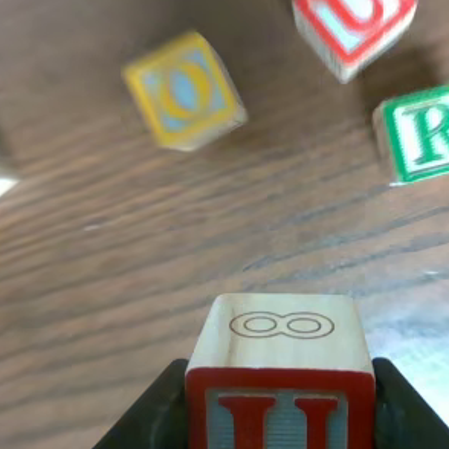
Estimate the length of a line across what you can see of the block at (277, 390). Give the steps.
Physical size ≈ 2.7 cm
Edge pixels: (187, 390), (373, 390)
Size in pixels = 373 - 187 = 186 px
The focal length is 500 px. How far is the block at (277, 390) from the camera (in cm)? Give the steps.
Distance = focal length × physical size / size in pixels = 500 × 2.7 / 186 = 7.3 cm
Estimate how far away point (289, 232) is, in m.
0.20
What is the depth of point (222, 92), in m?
0.17
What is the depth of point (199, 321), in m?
0.21
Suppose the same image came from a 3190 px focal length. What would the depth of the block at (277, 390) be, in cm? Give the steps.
Distance = focal length × physical size / size in pixels = 3190 × 2.7 / 186 = 46.3 cm
